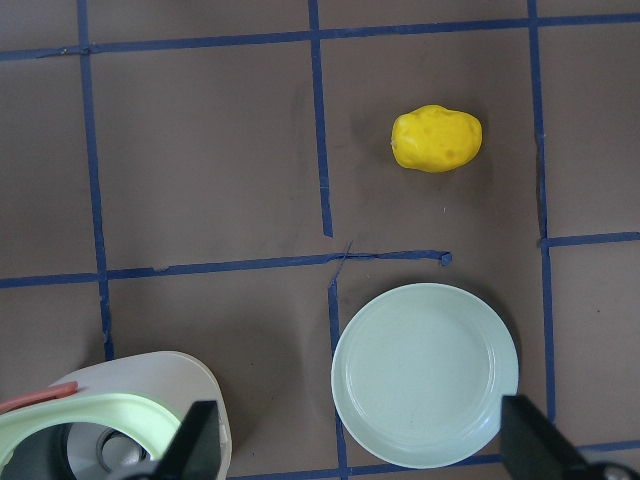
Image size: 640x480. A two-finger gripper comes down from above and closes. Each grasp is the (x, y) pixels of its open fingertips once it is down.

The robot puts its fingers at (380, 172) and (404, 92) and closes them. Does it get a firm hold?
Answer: No

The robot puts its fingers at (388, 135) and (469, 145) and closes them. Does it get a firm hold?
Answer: No

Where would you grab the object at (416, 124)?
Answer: [[423, 182], [442, 99]]

